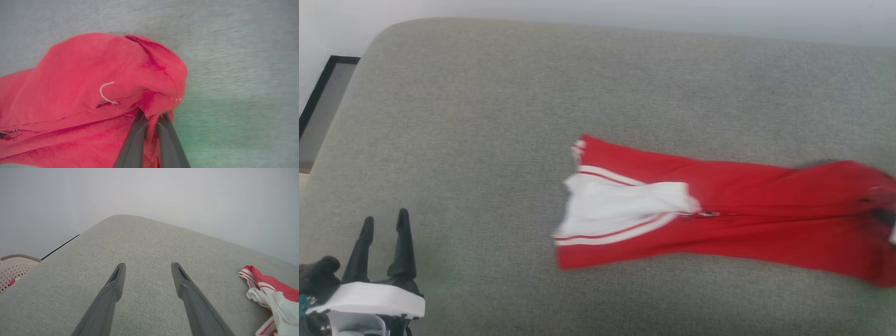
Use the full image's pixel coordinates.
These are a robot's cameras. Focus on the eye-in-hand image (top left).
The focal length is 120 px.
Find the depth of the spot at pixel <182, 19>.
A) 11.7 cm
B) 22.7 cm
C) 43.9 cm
A) 11.7 cm
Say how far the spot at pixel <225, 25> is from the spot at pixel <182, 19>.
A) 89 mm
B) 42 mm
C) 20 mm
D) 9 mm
B) 42 mm
